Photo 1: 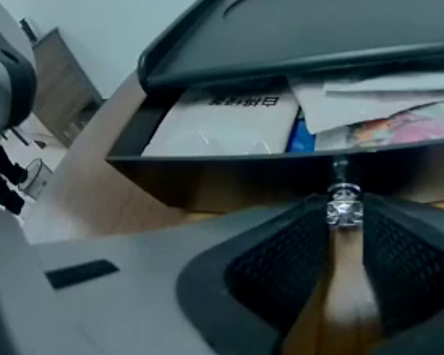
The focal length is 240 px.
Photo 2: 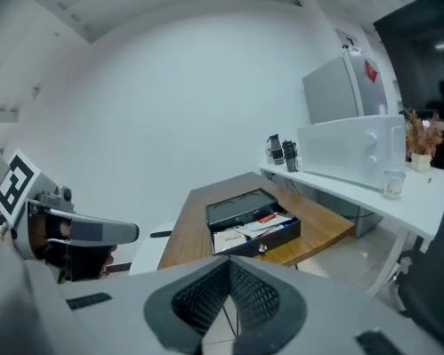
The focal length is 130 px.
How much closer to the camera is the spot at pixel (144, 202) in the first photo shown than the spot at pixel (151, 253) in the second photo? 0.627 meters
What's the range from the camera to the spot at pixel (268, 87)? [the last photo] roughly 1.090 meters
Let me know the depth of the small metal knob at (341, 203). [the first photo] roughly 0.106 meters
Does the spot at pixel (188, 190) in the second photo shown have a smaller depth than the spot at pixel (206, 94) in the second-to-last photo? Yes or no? no
